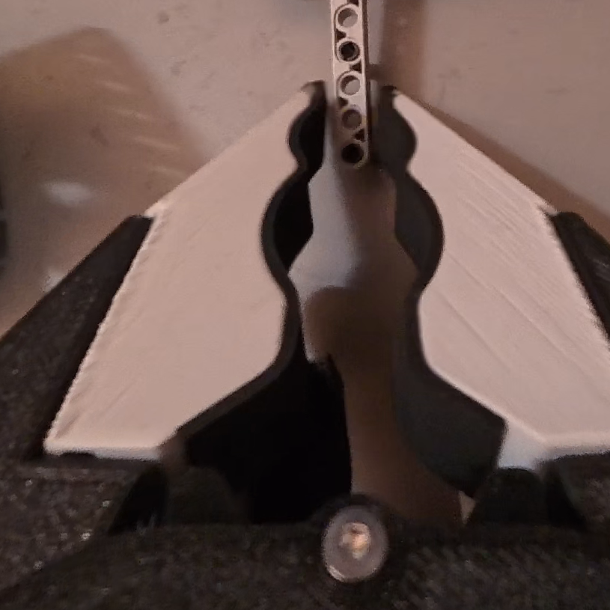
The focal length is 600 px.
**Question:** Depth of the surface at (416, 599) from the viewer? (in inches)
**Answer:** 2.2 inches

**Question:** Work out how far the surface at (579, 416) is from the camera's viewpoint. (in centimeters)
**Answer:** 6.8 centimeters

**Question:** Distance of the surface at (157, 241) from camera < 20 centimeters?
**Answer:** yes

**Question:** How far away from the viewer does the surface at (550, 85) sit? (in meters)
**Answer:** 0.135 meters

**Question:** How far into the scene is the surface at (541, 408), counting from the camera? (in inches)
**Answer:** 2.7 inches

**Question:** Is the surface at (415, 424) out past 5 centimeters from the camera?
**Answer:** yes

